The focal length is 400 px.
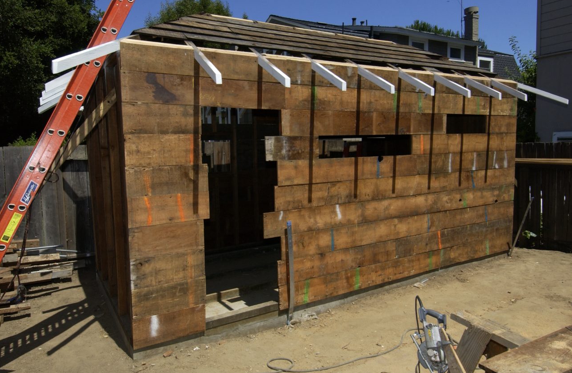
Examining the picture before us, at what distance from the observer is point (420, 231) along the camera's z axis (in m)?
6.99

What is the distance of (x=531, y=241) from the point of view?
383 inches

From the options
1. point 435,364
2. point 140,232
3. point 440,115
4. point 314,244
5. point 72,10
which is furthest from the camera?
point 72,10

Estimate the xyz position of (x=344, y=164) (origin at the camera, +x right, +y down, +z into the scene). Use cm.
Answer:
(88, -33, 605)

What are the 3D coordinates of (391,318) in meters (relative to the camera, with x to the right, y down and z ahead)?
(1.51, 1.89, 5.81)

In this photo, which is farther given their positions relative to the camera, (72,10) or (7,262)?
(72,10)

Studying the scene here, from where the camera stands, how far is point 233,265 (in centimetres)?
802

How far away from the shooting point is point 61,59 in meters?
3.78

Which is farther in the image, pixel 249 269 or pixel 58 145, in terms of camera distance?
pixel 249 269

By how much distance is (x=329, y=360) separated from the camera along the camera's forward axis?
4.73 meters

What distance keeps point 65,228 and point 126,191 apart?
4656mm

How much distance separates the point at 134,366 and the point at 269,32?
5201mm

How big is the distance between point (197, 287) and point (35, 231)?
195 inches

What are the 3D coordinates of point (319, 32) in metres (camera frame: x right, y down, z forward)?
(0.66, -3.04, 7.93)

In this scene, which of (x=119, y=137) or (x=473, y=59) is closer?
(x=119, y=137)

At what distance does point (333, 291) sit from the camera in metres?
6.03

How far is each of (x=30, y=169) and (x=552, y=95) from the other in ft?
28.6

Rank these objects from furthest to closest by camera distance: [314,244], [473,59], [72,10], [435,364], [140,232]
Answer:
[473,59] > [72,10] > [314,244] > [140,232] > [435,364]

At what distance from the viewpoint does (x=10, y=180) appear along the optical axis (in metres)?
7.67

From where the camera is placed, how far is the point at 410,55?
8.21 metres

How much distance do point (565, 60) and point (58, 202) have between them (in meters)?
14.9

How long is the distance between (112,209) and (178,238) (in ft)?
5.47

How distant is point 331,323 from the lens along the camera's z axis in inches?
224
